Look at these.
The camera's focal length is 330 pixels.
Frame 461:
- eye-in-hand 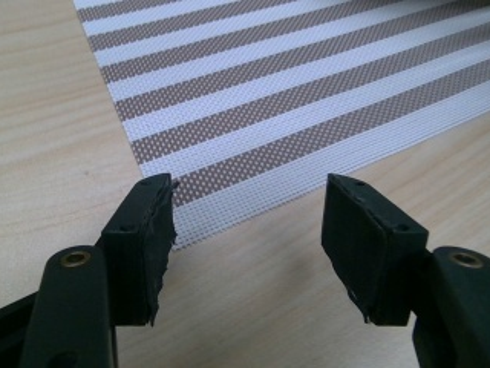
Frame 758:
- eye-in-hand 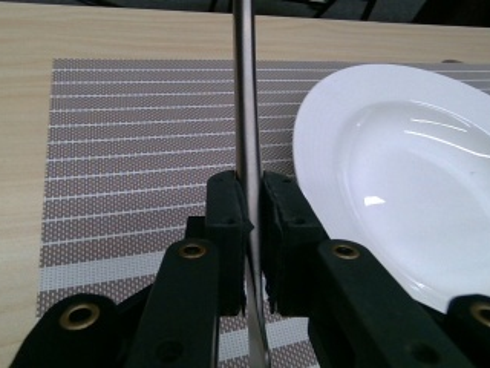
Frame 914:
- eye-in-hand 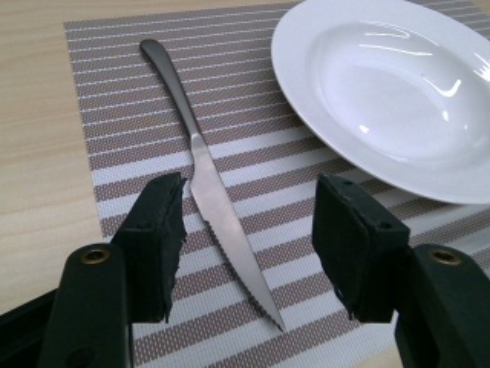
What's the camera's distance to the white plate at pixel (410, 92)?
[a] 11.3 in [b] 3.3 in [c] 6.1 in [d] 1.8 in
a
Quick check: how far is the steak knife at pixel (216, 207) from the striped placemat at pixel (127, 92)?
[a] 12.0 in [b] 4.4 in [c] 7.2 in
b
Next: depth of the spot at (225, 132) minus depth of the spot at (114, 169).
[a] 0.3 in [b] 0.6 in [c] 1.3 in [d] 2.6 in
c
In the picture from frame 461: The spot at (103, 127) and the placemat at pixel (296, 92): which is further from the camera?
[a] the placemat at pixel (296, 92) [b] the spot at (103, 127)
a
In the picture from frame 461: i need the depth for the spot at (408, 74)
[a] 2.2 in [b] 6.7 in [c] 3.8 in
b
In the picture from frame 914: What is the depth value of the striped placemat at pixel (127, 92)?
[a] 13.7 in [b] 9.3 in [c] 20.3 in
b
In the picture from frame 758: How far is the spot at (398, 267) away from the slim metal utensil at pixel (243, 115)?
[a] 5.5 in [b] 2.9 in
a
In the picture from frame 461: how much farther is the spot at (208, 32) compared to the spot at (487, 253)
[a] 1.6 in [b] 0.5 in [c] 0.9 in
a
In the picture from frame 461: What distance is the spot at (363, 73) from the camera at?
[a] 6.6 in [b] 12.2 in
a
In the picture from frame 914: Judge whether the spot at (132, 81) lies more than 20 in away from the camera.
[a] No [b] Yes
a
